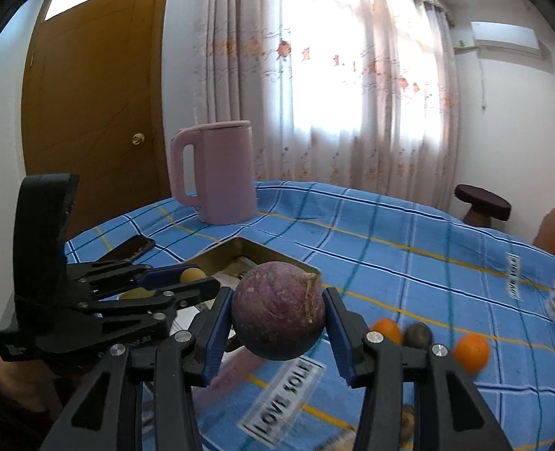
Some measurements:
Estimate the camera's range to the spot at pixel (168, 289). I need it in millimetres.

144 millimetres.

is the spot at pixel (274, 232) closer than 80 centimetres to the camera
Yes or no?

Yes

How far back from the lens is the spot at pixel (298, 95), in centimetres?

It's about 104 centimetres away.

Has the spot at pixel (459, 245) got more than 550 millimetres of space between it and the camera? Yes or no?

No

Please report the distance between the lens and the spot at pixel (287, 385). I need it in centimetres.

Its depth is about 17 centimetres.

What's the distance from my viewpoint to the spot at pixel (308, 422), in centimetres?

Maybe 13 centimetres.

